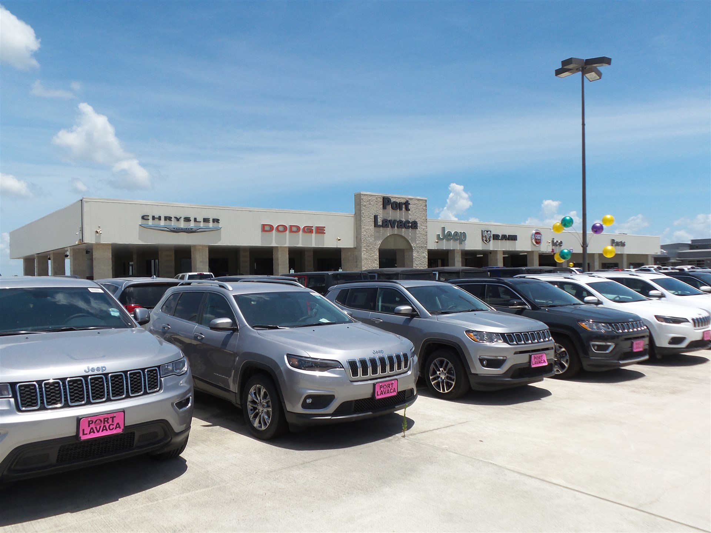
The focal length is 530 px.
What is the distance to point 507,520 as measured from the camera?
386 cm

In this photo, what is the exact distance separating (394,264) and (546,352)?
116ft

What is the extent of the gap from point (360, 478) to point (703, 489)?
9.44 feet

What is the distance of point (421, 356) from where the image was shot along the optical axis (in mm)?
7902

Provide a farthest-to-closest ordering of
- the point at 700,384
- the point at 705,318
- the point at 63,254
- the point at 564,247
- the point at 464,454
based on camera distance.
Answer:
the point at 564,247, the point at 63,254, the point at 705,318, the point at 700,384, the point at 464,454

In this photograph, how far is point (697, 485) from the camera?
4.53m

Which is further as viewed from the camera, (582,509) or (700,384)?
(700,384)

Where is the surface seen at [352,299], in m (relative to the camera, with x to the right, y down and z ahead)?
(-0.05, 0.59, 9.39)

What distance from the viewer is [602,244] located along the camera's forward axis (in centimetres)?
5416

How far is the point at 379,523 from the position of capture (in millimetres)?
3809

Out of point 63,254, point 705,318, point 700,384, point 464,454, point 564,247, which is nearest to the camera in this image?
point 464,454

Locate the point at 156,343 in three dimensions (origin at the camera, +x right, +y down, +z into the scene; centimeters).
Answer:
(-183, 70, 487)

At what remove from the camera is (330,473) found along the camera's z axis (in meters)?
4.75

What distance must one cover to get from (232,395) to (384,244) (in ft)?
111

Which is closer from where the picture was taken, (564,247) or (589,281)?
(589,281)

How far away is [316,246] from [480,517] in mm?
32921

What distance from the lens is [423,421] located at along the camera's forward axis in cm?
640

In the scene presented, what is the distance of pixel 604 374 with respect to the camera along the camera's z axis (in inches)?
372

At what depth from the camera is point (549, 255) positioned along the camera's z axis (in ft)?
188

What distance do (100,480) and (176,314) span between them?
10.4 feet

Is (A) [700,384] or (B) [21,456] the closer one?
(B) [21,456]

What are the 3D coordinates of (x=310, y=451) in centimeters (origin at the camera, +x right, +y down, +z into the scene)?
(-45, 186, 535)

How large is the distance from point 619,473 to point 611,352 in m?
4.14
